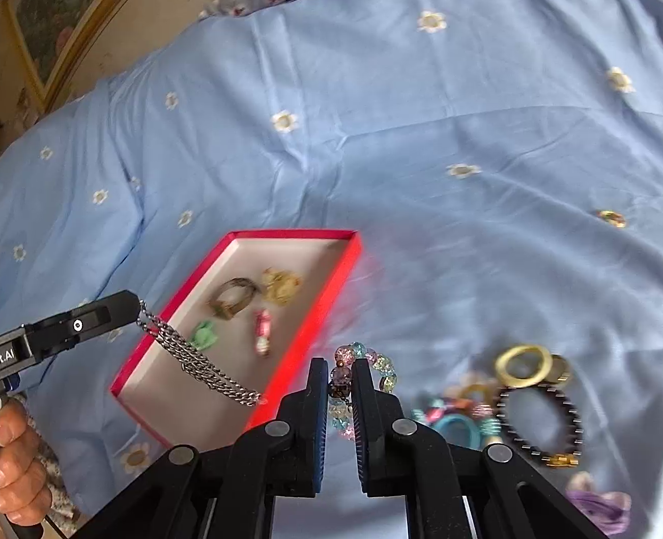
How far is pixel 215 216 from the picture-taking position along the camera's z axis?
605mm

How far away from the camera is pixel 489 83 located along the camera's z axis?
0.378 m

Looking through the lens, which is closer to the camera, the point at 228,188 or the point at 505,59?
the point at 505,59

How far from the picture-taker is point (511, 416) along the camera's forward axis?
16.4 centimetres

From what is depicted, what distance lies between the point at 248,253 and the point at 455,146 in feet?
1.114

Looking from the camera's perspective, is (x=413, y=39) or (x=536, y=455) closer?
(x=536, y=455)

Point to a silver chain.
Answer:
[197, 364]

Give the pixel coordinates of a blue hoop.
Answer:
(457, 425)

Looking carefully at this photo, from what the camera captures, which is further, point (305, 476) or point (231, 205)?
point (231, 205)

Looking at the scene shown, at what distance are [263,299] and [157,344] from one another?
0.155 metres

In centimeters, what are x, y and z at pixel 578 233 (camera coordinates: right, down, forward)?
(23.6, -3.8, 23.1)

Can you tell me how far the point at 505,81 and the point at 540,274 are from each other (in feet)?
1.111

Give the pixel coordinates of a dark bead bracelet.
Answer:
(540, 420)

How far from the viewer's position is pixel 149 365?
1.083ft

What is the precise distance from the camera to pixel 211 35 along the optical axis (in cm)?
48.8

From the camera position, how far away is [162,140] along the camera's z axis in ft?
2.147

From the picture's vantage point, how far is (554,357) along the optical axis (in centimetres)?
17.4

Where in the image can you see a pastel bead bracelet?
(374, 360)

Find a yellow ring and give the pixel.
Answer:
(523, 366)

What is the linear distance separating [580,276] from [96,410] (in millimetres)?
626

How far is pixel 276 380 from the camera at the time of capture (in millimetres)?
234

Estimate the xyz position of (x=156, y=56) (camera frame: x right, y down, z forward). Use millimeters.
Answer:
(-454, -562, 581)
